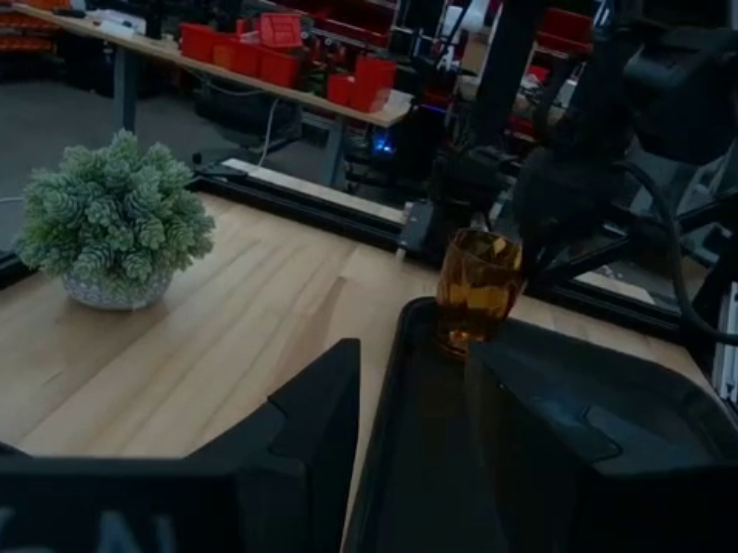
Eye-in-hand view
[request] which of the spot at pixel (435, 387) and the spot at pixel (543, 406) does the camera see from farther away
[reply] the spot at pixel (435, 387)
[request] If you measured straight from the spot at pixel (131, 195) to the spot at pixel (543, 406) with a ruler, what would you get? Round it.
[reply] 38 cm
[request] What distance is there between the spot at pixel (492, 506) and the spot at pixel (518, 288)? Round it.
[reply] 21 cm
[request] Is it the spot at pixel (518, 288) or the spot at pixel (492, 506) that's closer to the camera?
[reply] the spot at pixel (492, 506)
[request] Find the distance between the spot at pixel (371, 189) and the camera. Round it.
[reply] 315 cm
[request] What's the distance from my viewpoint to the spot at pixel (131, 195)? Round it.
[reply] 38 cm
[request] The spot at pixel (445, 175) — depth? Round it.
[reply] 64 cm
